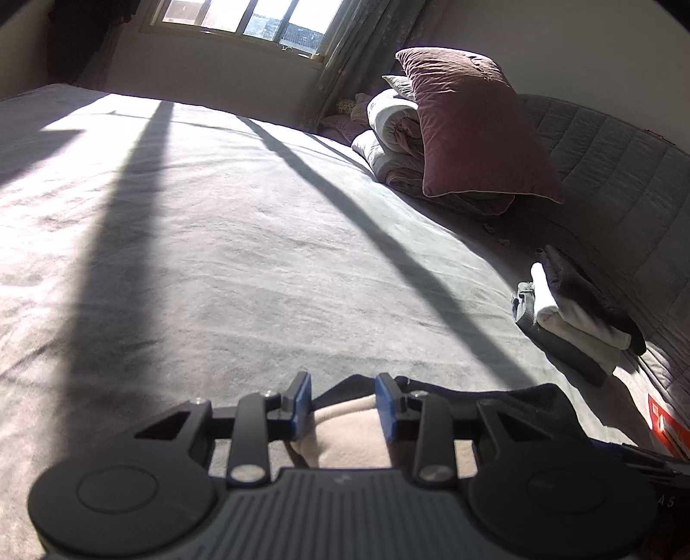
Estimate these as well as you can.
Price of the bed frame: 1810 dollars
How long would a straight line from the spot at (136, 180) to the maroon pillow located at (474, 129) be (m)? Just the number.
0.769
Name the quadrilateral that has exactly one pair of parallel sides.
A trapezoid (or trapezium)
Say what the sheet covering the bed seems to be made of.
Woven fabric, perhaps cotton
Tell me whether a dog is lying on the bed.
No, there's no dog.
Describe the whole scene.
A sunlit bed with a pale sheet stretches toward a window, with long shadows falling across it. A pillow rests on rolled bedding beside a quilted grey headboard, and a small stack of folded clothes sits nearer the camera. In the foreground, a dark two-fingered gripper is at a piece of cream and black fabric.
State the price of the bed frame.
The bed frame costs 1810 dollars.
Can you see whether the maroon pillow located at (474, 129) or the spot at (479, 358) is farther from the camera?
maroon pillow located at (474, 129)
